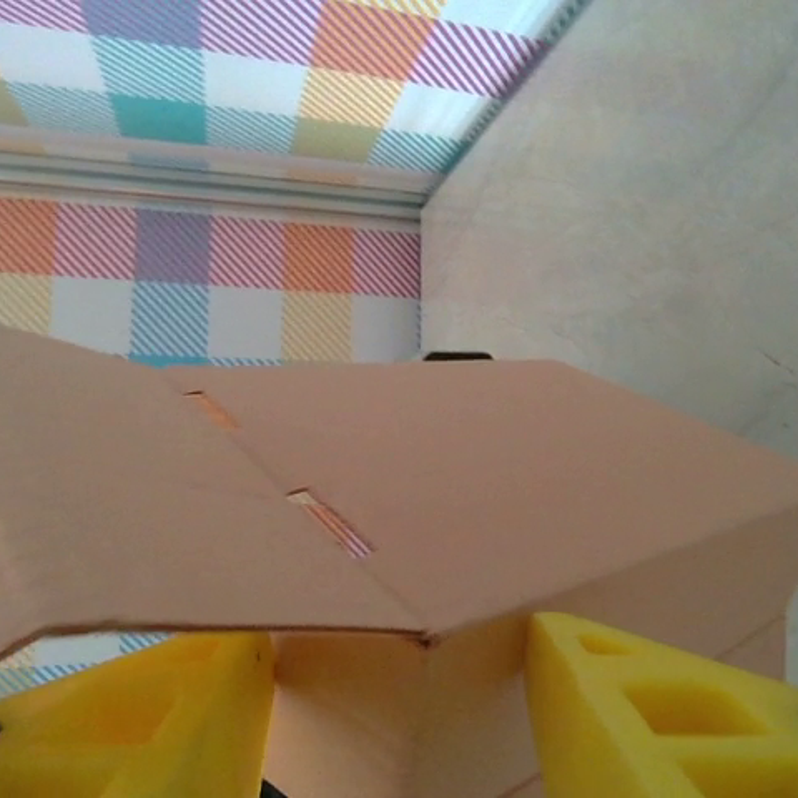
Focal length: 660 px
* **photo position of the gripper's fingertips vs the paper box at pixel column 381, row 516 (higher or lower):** lower
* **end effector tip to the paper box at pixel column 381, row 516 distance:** 2.2 centimeters
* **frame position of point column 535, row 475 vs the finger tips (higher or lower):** higher
